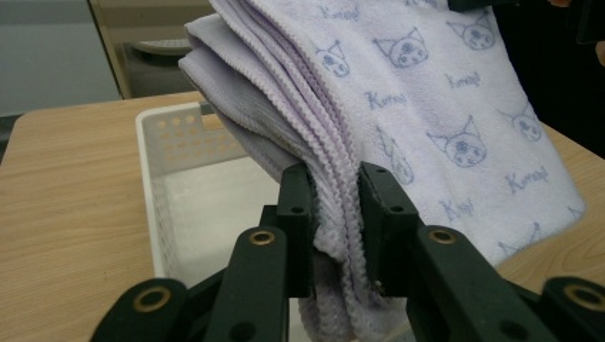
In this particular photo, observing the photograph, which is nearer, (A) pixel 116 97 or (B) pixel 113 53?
(B) pixel 113 53

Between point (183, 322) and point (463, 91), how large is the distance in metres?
0.17

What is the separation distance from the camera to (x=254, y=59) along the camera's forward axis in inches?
4.05

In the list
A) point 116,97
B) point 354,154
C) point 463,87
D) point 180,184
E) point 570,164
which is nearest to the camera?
point 354,154

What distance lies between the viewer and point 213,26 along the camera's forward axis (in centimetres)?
11.6

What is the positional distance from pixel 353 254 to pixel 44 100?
1.56 m

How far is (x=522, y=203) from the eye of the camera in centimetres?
16.1

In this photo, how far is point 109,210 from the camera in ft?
1.08

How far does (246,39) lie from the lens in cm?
10.2

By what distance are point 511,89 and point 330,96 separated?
140 millimetres

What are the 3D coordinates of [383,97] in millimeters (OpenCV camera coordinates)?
(37, -34, 144)

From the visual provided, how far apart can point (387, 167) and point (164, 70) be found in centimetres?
188.3

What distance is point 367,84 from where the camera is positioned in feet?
0.47

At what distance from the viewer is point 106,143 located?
1.330 ft

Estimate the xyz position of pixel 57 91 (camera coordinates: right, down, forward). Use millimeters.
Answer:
(-971, -315, 1216)

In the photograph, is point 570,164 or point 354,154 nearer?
point 354,154

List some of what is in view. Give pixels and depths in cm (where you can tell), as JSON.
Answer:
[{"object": "towel", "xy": [428, 121], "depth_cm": 15.4}, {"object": "basket", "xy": [160, 164]}]

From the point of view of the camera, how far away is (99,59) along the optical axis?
121.3 cm
